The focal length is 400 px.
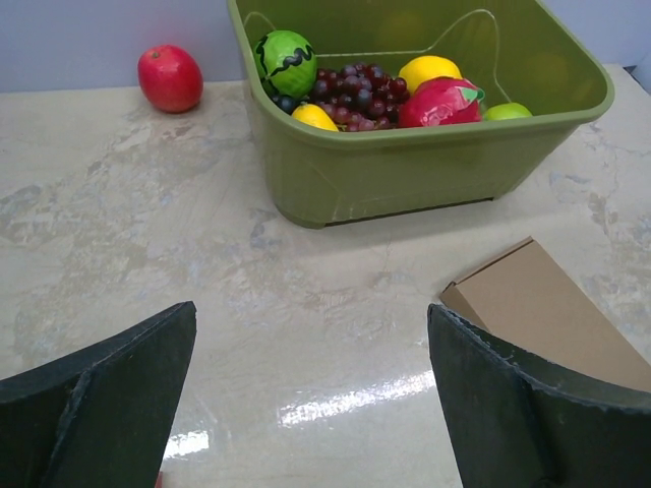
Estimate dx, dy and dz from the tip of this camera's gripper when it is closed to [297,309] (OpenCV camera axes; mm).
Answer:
(-27, 40, 262)

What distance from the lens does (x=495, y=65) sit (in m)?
0.552

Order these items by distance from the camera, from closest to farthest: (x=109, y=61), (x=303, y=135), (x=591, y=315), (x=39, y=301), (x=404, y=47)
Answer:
1. (x=303, y=135)
2. (x=39, y=301)
3. (x=591, y=315)
4. (x=109, y=61)
5. (x=404, y=47)

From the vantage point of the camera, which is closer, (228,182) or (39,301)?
(39,301)

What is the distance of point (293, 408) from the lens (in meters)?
0.360

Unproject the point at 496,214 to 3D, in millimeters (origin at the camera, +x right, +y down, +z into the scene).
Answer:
(216, -44, 518)

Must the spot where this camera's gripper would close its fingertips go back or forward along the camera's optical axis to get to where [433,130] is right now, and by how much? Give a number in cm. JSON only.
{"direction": "forward", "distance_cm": 18.6}

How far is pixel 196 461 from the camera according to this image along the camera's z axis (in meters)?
0.328

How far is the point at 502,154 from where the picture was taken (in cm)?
40.6

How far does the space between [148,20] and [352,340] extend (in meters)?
0.450

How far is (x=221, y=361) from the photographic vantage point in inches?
14.65

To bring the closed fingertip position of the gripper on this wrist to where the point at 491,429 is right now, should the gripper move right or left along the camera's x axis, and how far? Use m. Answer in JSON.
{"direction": "right", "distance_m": 0.045}

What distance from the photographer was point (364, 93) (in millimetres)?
464

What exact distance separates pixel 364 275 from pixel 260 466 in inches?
8.36

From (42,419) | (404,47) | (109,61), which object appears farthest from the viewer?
(404,47)

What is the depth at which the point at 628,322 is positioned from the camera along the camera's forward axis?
46.1 centimetres

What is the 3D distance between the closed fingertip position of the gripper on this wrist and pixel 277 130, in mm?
223

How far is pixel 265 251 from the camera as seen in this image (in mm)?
440

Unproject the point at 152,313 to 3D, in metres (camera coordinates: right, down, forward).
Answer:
(-0.176, 0.065, 0.386)

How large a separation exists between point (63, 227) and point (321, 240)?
278 millimetres

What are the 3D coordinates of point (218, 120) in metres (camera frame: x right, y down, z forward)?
(-0.153, -0.171, 0.532)

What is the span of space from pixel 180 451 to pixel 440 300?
29.4 cm

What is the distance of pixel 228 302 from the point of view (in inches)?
15.85

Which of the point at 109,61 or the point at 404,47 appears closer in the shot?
the point at 109,61

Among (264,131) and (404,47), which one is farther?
(404,47)

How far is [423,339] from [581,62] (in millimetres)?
356

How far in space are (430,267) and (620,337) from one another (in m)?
0.209
